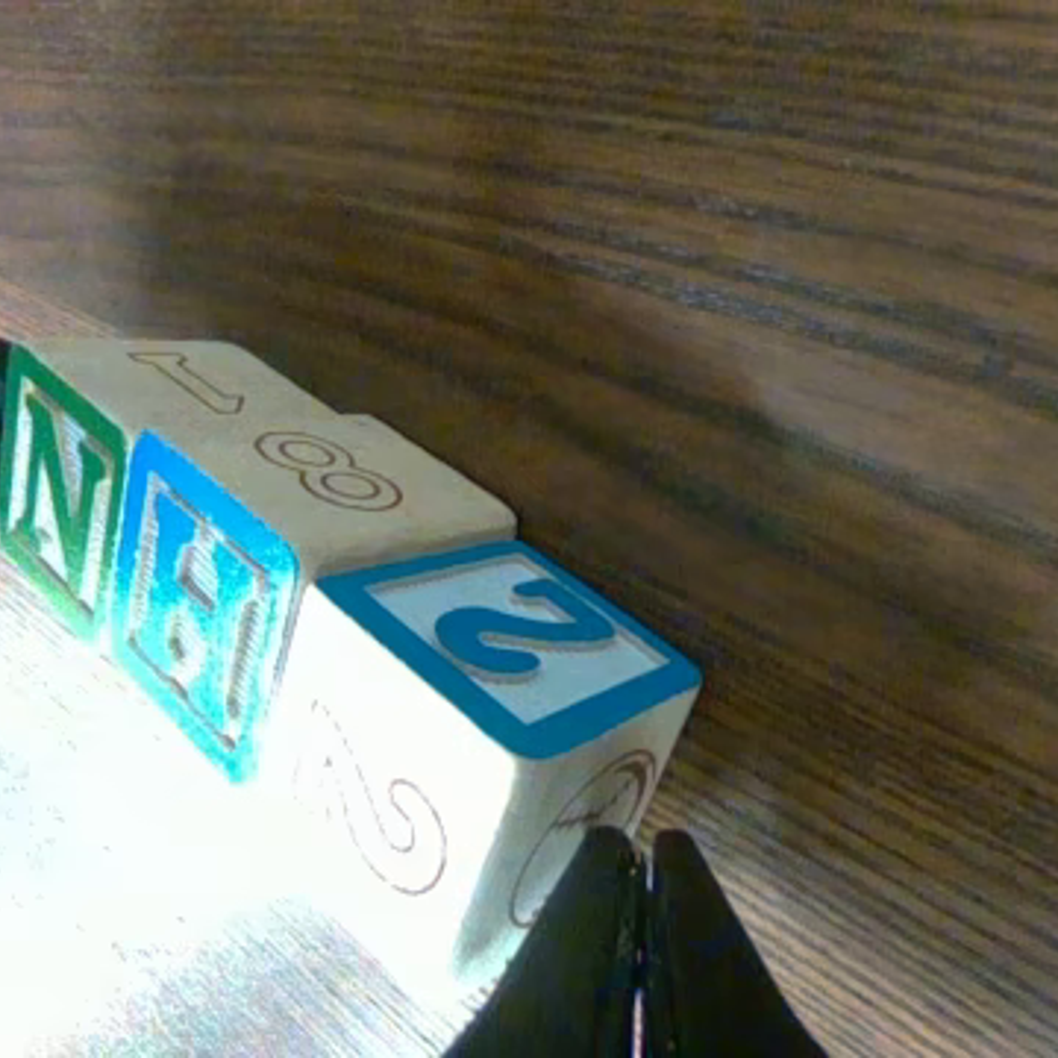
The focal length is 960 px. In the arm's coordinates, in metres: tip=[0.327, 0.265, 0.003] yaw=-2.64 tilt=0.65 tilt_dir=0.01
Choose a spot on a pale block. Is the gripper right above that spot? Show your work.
Pale block: pixel (486, 700)
Where the gripper would land: (694, 829)
Offset right in the image: about -0.004 m
Offset up in the image: about 0.022 m
Image right, in the arm's axes = (cos(yaw), sin(yaw)) = (cos(-2.64), sin(-2.64)) = (-0.877, -0.481)
Image up, in the arm's axes = (-sin(yaw), cos(yaw)) = (0.481, -0.877)
Move = offset right * image right + offset up * image up = -0.004 * (-0.877, -0.481) + 0.022 * (0.481, -0.877) = (0.014, -0.017) m
Target = tip + move = (0.327, 0.265) + (0.014, -0.017) = (0.341, 0.248) m
Distance to move = sqrt(0.014^2 + (-0.017)^2) = 0.022 m
Lined up (within 0.02 m)? 0.022 >= 0.02, so no
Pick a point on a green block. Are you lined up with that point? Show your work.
Green block: pixel (63, 442)
Where the gripper would land: (694, 829)
Offset right in the image: about -0.067 m
Offset up in the image: about 0.042 m
Image right, in the arm's axes = (cos(yaw), sin(yaw)) = (cos(-2.64), sin(-2.64)) = (-0.877, -0.481)
Image up, in the arm's axes = (-sin(yaw), cos(yaw)) = (0.481, -0.877)
Move = offset right * image right + offset up * image up = -0.067 * (-0.877, -0.481) + 0.042 * (0.481, -0.877) = (0.079, -0.005) m
Target = tip + move = (0.327, 0.265) + (0.079, -0.005) = (0.406, 0.260) m
Distance to move = sqrt(0.079^2 + (-0.005)^2) = 0.079 m
Lined up (within 0.02 m)? 0.079 >= 0.02, so no
